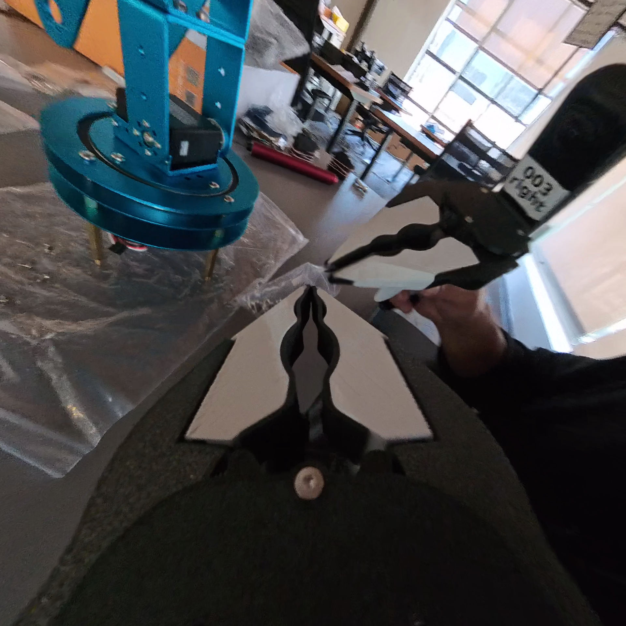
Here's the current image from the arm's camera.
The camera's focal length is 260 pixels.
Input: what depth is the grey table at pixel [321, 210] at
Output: 41 centimeters
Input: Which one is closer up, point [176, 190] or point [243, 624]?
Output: point [243, 624]
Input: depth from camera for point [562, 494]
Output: 19 centimeters
